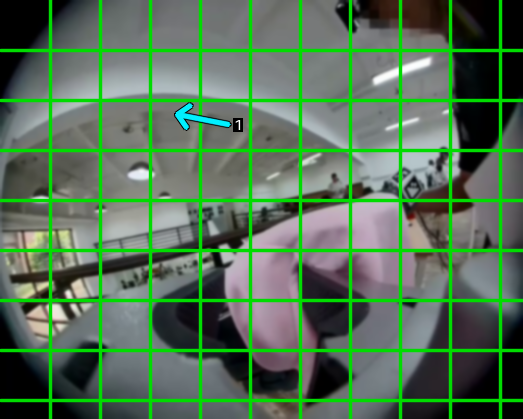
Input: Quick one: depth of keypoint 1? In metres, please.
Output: about 2.29m
